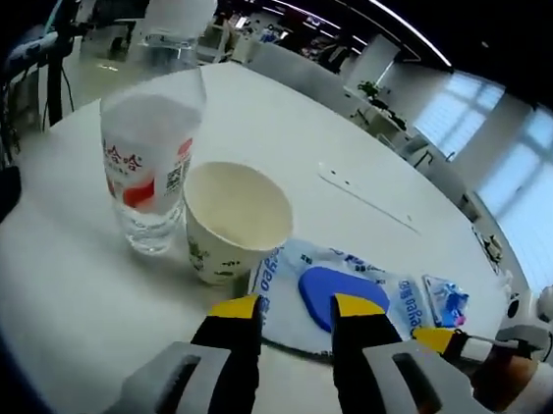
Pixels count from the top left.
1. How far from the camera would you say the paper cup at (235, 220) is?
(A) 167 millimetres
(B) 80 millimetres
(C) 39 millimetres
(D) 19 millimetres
(A)
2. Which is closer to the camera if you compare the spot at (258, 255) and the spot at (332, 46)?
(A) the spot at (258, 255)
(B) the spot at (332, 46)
(A)
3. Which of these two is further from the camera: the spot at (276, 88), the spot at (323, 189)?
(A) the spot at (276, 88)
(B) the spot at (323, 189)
(A)
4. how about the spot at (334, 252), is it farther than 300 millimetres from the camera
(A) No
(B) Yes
(A)
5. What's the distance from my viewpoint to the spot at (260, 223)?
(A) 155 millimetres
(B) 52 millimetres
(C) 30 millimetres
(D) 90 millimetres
(A)
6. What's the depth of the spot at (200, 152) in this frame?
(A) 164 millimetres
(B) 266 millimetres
(B)
